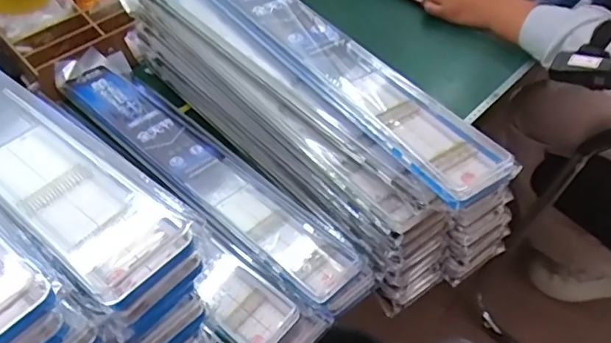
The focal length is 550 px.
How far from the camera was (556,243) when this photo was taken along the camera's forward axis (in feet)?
3.57

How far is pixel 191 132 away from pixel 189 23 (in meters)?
0.11

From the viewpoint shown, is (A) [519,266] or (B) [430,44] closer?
(B) [430,44]

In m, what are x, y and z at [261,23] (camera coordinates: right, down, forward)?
(-0.040, -0.134, 0.501)

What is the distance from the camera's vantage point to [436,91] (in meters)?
0.77

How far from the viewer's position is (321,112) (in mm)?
450

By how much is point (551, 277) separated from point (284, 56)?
2.918 feet

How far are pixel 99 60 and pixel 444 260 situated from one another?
48.3 cm

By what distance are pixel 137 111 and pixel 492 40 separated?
1.454 feet

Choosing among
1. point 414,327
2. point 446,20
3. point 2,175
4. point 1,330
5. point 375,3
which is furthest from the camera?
point 414,327

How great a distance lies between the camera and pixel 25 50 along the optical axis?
66.2 cm

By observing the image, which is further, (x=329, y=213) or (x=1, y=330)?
(x=329, y=213)

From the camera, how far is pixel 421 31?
30.65 inches

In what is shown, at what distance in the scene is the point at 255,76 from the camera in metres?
0.50

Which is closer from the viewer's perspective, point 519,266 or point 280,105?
point 280,105

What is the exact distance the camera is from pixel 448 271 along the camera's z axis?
0.49m

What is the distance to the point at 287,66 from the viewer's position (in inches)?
18.71

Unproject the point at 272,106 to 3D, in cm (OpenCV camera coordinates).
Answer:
(-2.9, -5.8, 49.1)

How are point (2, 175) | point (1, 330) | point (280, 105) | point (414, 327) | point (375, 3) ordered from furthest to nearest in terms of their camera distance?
point (414, 327) → point (375, 3) → point (280, 105) → point (2, 175) → point (1, 330)

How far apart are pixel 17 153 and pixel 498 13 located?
584mm

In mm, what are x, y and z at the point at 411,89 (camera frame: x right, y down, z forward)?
(85, -65, 438)

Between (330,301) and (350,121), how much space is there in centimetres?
14.6

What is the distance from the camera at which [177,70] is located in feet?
2.05
